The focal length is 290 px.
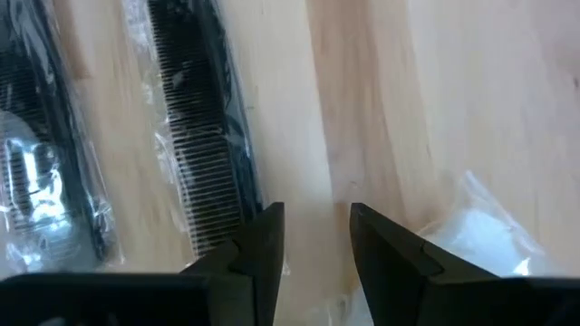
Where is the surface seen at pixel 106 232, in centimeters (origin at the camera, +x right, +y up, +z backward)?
(-7.1, -2.7, -11.4)

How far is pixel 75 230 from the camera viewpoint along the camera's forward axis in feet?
0.37

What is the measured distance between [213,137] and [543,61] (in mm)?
146

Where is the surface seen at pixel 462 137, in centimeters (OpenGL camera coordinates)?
(7.3, 1.1, -12.4)

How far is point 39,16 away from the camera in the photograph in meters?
0.12

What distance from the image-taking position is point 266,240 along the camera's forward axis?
0.08 m

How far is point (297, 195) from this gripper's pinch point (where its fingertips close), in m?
0.01

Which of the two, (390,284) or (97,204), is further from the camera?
(97,204)

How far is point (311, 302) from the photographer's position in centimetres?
11.7

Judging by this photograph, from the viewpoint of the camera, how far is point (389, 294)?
74mm

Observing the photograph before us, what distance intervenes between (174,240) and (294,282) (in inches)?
1.98

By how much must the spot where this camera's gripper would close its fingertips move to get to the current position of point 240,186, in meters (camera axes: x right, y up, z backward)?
(-0.030, 0.010, -0.008)

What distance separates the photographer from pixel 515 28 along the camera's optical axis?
0.13 meters

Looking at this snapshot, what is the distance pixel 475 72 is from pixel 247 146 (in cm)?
10.2

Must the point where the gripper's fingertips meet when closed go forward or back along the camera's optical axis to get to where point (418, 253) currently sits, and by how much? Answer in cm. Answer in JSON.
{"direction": "back", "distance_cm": 4.2}

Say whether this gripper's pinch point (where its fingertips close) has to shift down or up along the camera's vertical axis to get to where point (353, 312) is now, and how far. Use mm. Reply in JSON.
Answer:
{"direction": "down", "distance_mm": 41}

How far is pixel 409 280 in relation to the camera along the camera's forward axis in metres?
0.06

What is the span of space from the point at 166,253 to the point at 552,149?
0.547 ft

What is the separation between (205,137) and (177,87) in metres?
0.02

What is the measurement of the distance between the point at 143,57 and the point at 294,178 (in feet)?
0.26

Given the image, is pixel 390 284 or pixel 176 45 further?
pixel 176 45

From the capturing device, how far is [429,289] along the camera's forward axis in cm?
5.6

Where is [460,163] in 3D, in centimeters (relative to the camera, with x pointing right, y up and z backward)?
(7.2, 0.0, -12.3)

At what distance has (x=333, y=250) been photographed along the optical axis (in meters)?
0.12
